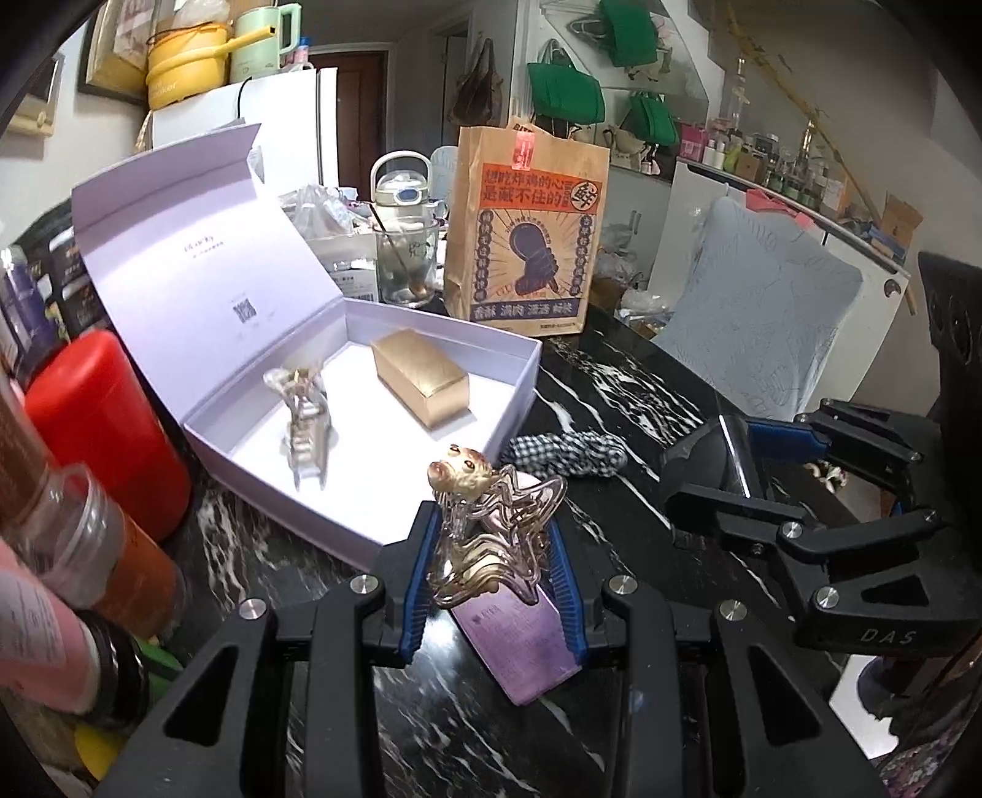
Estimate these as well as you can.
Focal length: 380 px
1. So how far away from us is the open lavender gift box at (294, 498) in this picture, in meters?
0.192 m.
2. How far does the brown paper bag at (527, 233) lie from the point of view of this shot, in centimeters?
It's roughly 35.3 cm from the lens.
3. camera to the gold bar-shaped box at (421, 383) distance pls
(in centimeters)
Depth: 30.0 cm.
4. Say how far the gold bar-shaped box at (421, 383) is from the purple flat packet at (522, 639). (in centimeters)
Best guess: 20.5 cm.
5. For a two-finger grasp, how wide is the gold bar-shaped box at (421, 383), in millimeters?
57 mm wide.
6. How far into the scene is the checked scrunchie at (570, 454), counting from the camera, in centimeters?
The camera is 27.7 cm from the checked scrunchie at (570, 454).
